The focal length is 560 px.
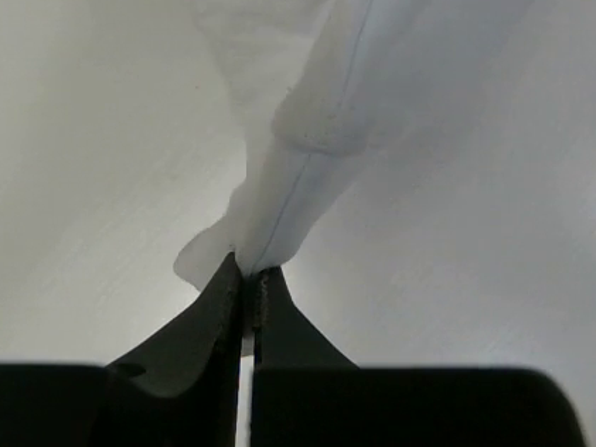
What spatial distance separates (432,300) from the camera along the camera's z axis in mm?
378

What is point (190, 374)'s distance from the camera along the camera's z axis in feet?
0.231

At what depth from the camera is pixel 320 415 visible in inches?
1.28

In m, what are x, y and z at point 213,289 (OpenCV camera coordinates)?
(-0.017, 0.013, 0.113)

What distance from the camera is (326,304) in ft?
1.251

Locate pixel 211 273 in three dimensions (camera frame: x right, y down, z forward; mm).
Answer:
(-60, 35, 384)

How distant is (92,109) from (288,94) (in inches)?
5.39

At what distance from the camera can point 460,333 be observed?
37.8cm

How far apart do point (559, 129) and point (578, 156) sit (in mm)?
21

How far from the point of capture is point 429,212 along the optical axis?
14.70 inches

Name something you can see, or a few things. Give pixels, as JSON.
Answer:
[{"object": "clothing", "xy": [388, 38]}]

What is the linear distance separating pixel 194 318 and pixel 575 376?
355mm

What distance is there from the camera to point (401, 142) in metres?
0.371

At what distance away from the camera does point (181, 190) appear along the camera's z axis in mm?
381

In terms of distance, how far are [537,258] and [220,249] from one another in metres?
0.211
